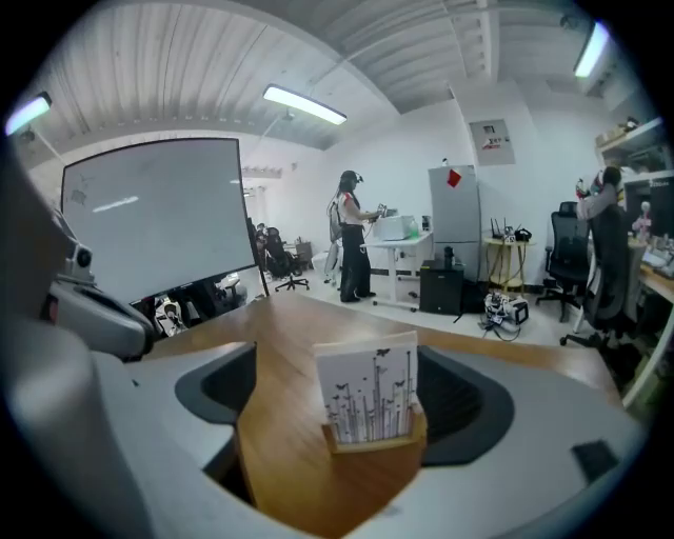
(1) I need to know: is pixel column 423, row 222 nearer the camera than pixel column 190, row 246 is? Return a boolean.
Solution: false
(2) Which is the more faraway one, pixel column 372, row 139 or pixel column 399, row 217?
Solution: pixel column 372, row 139
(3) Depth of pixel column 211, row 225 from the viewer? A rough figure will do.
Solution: roughly 0.8 m
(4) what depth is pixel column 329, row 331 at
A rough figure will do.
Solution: roughly 0.4 m
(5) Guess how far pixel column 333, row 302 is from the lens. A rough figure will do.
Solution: roughly 2.1 m
